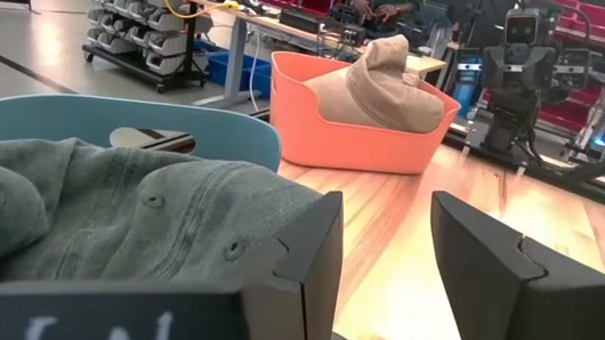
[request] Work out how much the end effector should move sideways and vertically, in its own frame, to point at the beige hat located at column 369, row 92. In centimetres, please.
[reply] 0.7 to the right; 5.0 down
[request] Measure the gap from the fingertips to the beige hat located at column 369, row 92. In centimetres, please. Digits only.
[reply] 41.3
